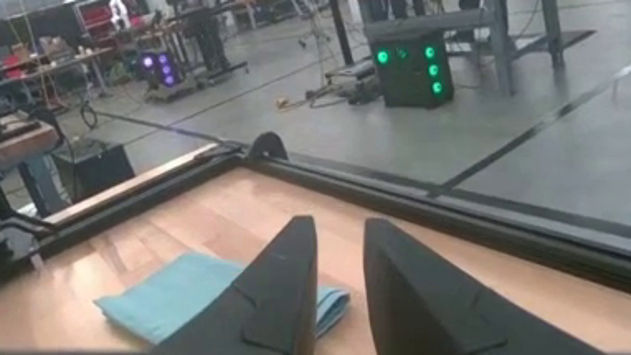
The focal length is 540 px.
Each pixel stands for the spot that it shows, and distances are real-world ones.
* **the spot at (565, 160) to the spot at (369, 76) straight line:** 2.02 metres
* **lens-to-spot at (235, 294) distance:** 0.07 metres
* **distance camera to the spot at (369, 76):** 4.16 metres
* **the spot at (241, 146) camera depth:** 0.82 metres
* **the spot at (253, 35) or the spot at (17, 324) nearer camera:** The spot at (17, 324)
* **camera-to-spot at (565, 160) distance:** 2.40 metres
* **the spot at (205, 91) distance from viewpoint:** 5.17 metres
